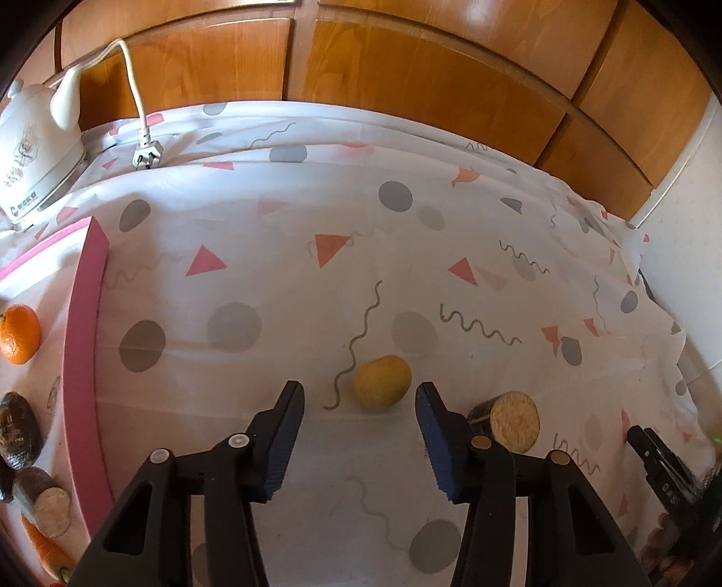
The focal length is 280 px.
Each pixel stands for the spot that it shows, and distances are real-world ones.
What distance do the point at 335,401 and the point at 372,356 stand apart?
0.032m

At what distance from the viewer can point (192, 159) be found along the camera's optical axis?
204mm

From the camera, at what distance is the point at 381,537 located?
0.322 feet

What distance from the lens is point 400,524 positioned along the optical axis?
10.3cm

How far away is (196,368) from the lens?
120 millimetres

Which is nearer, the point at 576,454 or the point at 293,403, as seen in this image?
the point at 293,403

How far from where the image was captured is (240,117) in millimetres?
237

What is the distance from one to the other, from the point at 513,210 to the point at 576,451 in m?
0.235

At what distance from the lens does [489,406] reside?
0.415 ft

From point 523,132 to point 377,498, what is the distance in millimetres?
457

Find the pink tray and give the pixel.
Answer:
(84,343)

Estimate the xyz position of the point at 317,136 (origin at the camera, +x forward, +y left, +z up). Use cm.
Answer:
(24.1, 4.3, 18.3)

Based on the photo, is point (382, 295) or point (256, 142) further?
point (256, 142)

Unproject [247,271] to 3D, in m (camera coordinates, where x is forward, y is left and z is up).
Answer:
(0.156, 0.067, 0.026)

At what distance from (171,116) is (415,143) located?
0.978ft

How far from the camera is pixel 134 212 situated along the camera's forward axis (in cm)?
15.4

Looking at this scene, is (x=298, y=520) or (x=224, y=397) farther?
(x=224, y=397)

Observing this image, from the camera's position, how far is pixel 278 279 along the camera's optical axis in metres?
0.159
